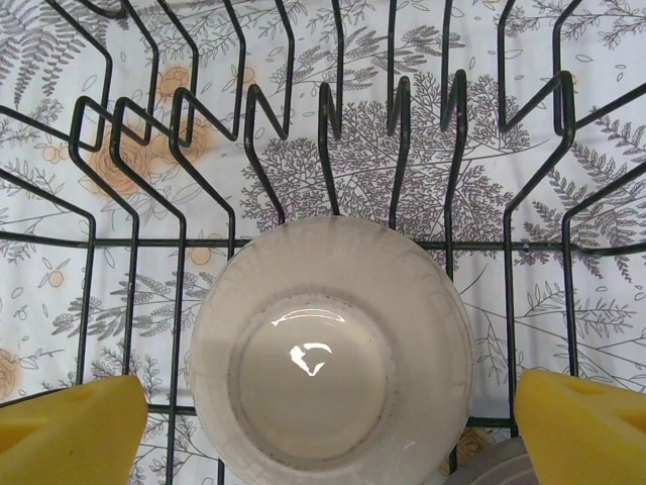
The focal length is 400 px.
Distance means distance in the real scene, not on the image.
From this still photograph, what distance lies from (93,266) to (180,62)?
13.1cm

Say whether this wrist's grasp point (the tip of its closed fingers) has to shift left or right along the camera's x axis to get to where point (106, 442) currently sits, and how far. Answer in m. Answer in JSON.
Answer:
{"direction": "left", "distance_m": 0.046}

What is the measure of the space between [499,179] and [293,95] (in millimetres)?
121

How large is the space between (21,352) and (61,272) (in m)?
0.050

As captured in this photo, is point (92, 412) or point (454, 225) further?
point (454, 225)

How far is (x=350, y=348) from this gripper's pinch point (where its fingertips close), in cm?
1.6

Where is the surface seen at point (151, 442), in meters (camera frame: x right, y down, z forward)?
(-0.093, 0.106, 0.207)

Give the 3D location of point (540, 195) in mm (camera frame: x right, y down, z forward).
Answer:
(109, -24, 198)

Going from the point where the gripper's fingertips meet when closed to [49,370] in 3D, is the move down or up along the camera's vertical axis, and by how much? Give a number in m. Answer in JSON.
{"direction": "down", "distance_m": 0.037}

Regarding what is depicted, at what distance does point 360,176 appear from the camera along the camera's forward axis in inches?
8.34

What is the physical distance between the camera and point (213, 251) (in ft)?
0.712

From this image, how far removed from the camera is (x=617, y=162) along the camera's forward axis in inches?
7.70

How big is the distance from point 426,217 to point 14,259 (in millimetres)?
241

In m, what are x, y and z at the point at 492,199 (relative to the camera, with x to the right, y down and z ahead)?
(0.085, -0.022, 0.201)

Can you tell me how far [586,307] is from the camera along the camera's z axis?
188mm

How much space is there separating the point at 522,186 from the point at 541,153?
2.0cm

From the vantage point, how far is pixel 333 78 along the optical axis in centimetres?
22.2

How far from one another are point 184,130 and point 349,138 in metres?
0.097

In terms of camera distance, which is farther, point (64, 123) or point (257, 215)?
point (64, 123)

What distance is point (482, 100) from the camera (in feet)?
0.685

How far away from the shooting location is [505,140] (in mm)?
204

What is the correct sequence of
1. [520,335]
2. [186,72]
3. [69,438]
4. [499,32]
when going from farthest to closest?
[186,72] > [499,32] > [520,335] > [69,438]

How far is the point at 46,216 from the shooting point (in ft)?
0.767

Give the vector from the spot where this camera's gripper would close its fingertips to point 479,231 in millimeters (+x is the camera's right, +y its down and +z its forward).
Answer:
(77, -41, 107)

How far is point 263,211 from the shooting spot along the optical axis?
21.6cm

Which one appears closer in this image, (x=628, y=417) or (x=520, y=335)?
(x=628, y=417)

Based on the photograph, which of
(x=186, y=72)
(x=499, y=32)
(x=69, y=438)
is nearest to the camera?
(x=69, y=438)
